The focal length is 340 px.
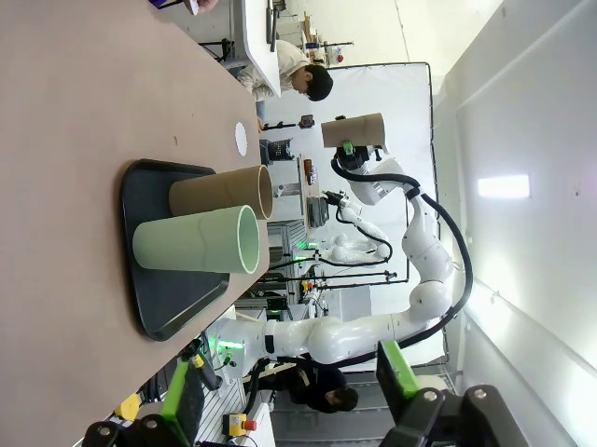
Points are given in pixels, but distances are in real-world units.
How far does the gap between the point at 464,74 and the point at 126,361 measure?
407.8cm

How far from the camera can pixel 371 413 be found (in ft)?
11.65

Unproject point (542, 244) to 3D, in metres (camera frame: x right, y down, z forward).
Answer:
(1.985, 0.108, 2.172)

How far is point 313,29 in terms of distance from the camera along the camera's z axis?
3.41m

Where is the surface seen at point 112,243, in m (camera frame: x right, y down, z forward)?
(-0.224, 0.016, 0.381)

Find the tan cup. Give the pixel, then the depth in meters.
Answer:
[219, 191], 0.501 meters

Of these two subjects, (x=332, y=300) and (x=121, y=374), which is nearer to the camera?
(x=121, y=374)

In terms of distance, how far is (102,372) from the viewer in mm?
332

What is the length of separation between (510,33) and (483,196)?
171.9 centimetres

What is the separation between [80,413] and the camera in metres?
0.28

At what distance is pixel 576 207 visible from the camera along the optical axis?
1734mm

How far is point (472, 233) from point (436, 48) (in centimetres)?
226.9

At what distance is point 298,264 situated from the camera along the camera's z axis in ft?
8.87

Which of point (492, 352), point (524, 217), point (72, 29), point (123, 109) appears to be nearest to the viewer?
point (72, 29)

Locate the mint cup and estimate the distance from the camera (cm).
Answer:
[191,245], 39.4 cm

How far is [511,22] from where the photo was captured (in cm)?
208.7

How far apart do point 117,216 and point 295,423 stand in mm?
3891

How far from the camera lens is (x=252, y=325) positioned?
1.01 metres

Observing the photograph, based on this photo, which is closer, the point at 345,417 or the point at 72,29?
the point at 72,29
